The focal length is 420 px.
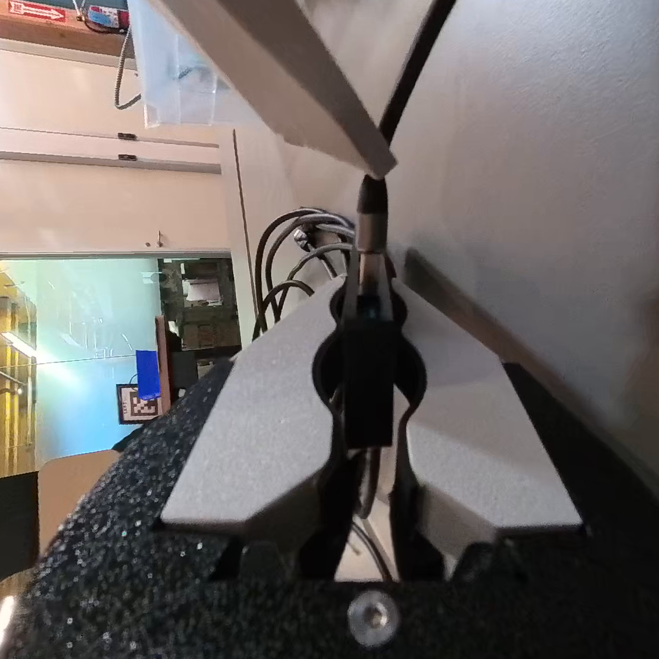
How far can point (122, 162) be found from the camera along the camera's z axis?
423.2 centimetres

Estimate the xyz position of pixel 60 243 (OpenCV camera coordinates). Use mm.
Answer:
(-2282, -746, 3902)

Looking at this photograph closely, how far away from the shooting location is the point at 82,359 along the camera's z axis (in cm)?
373.6

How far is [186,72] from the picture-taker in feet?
1.025

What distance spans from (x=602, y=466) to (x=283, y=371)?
0.208 feet

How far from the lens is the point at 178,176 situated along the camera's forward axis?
4.416 meters

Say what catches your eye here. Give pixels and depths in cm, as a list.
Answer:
- plug (371,239): 10.0 cm
- hub (367,381): 9.1 cm

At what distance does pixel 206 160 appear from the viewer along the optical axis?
4.452 m

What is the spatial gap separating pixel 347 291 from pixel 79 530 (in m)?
0.072

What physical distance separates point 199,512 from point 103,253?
14.178ft

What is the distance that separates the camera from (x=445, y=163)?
14.5cm

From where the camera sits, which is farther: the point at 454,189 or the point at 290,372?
the point at 454,189

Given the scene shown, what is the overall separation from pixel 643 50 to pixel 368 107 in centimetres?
13.7

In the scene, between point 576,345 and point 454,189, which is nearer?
point 576,345

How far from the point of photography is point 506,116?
11.6 centimetres

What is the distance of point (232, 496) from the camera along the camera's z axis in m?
0.069

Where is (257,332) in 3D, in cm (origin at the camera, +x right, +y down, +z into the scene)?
(-5.5, 0.3, 34.9)
